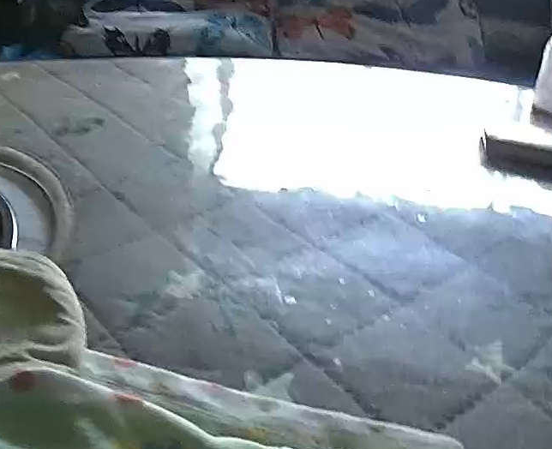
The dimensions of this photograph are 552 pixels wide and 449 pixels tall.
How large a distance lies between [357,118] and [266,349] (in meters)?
0.248

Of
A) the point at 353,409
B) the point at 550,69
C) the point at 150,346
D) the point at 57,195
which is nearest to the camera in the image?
the point at 353,409

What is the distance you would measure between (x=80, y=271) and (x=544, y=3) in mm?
1930

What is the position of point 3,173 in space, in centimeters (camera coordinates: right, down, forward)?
(-16.5, -3.6, 36.6)

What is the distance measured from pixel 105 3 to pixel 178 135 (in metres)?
1.569

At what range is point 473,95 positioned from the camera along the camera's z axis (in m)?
0.511

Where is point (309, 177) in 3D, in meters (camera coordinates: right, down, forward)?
(0.019, -0.027, 0.360)

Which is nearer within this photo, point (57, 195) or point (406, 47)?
point (57, 195)

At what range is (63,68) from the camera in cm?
54.4

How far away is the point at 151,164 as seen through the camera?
1.214ft

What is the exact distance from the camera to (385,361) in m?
0.232

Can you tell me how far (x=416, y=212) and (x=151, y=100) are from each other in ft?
0.747

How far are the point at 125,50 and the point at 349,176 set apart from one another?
4.811ft

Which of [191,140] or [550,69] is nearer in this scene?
[191,140]

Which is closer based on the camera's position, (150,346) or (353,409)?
(353,409)

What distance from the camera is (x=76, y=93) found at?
48.0 centimetres

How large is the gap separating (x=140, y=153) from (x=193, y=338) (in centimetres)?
17.6

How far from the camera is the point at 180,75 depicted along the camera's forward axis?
0.513 metres

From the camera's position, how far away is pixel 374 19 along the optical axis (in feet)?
5.762

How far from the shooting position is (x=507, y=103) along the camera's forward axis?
50.6cm

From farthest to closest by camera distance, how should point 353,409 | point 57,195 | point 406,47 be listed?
point 406,47 > point 57,195 > point 353,409

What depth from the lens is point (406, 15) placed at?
5.765ft

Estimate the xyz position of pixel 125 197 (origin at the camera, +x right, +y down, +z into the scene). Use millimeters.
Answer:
(-80, -15, 334)
